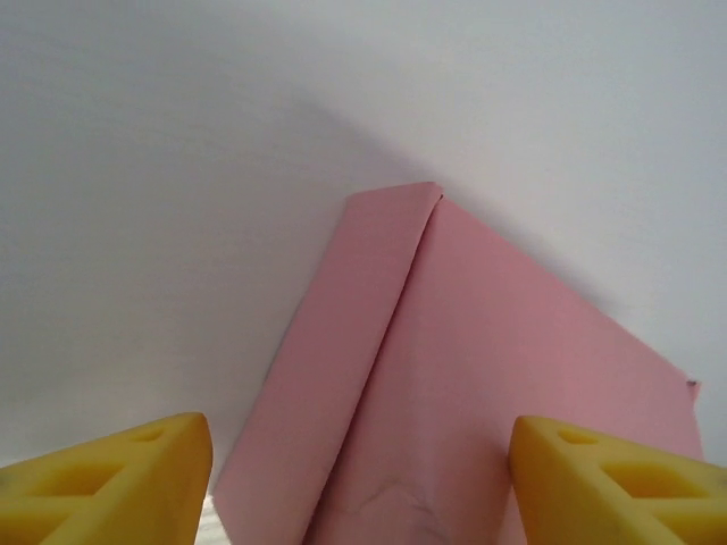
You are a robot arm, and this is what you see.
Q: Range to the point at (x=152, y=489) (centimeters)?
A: 6.9 centimeters
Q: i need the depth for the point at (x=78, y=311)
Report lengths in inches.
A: 4.2 inches
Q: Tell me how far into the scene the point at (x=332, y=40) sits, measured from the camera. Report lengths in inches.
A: 5.2 inches
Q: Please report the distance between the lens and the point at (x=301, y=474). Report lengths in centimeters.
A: 9.6 centimeters
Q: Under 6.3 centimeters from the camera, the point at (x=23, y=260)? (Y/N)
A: N
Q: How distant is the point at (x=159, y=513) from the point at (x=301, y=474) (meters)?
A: 0.032 meters
